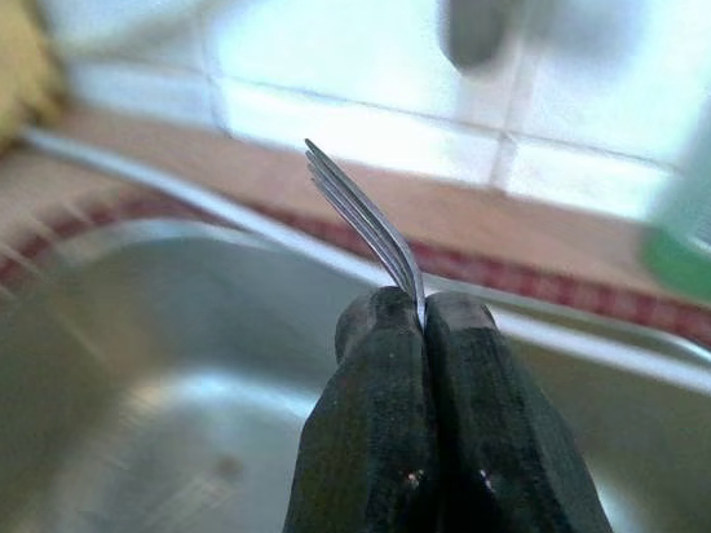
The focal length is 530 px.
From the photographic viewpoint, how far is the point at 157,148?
35.0 centimetres

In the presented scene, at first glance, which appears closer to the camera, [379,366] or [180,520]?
[379,366]

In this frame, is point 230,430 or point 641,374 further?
point 230,430

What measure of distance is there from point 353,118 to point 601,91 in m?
0.144

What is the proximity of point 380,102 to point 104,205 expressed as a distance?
0.582 ft

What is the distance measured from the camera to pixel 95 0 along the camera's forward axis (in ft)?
1.051

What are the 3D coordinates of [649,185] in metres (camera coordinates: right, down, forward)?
(0.175, -0.048, 0.300)

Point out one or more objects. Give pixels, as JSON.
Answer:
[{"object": "fork", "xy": [365, 220]}]

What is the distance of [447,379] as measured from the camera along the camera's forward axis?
0.071 metres

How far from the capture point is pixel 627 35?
0.835 ft

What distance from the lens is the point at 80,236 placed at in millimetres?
292

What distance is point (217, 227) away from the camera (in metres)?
0.295

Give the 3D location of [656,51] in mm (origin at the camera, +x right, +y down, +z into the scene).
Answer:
(152, -109, 256)

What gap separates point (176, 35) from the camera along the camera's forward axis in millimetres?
320

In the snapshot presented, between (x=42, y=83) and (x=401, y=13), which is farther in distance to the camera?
(x=42, y=83)

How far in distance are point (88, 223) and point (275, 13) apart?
0.162 metres

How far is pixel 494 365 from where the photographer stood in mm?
69

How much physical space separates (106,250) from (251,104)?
5.12 inches
